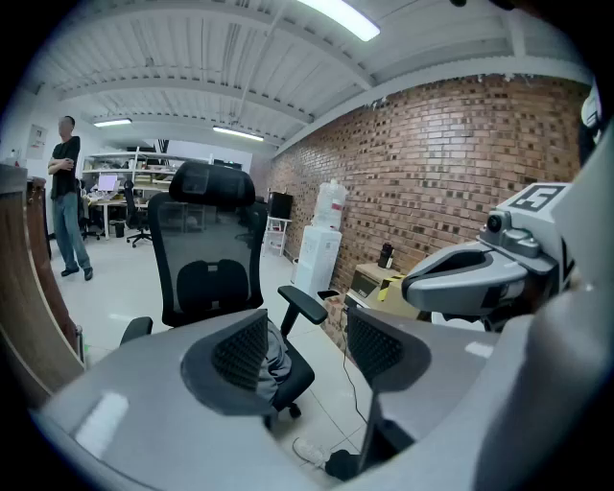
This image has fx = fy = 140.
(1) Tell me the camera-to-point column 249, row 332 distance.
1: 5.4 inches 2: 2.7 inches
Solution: 2
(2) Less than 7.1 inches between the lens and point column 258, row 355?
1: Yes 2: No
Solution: 1
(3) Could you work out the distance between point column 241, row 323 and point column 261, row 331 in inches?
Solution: 0.9 inches
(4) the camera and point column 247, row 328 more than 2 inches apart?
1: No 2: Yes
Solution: 2
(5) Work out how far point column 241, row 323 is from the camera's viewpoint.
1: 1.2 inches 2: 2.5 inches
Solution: 2
